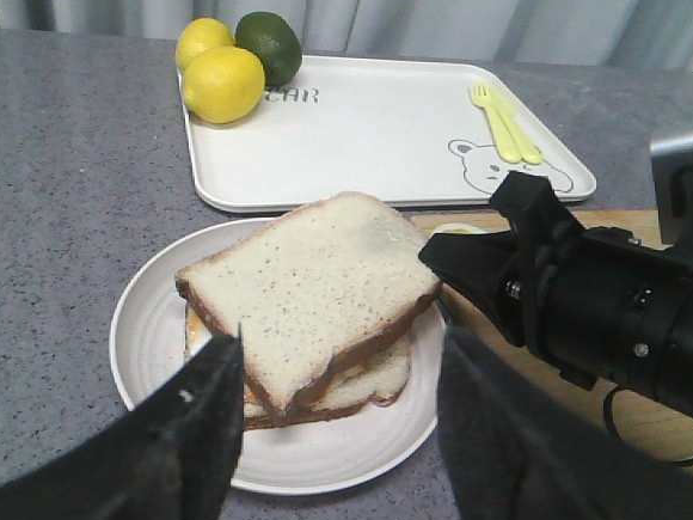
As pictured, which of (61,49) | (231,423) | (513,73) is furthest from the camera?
(513,73)

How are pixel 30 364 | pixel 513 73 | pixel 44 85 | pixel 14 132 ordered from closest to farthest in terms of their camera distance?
pixel 30 364 → pixel 14 132 → pixel 44 85 → pixel 513 73

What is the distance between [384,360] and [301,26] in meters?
0.483

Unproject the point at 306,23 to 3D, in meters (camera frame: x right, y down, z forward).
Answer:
(-0.048, -0.284, 0.694)

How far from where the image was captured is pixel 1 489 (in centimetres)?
6.7

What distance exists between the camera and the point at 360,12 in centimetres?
69.9

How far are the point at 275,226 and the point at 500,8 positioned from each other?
1.821 ft

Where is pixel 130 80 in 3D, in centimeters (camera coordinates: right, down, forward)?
(-21.2, -17.6, 56.8)

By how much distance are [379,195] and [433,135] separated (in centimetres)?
13.2

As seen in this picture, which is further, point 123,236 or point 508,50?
point 508,50

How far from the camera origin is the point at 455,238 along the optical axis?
0.334m

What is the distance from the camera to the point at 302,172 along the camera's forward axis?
50.3 centimetres

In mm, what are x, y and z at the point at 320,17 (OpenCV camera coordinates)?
(-31, -289, 687)

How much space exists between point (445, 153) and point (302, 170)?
15.1 cm

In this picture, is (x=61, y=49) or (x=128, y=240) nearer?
(x=128, y=240)

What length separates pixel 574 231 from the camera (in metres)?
0.261

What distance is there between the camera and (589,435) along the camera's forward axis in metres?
0.079

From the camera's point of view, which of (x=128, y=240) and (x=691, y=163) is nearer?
(x=691, y=163)

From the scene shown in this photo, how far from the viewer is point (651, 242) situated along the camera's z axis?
499 mm

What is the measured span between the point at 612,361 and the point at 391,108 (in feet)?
1.384

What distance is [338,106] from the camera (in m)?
0.599

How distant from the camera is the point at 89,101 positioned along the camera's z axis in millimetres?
529

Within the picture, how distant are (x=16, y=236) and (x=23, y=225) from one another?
1.1 centimetres
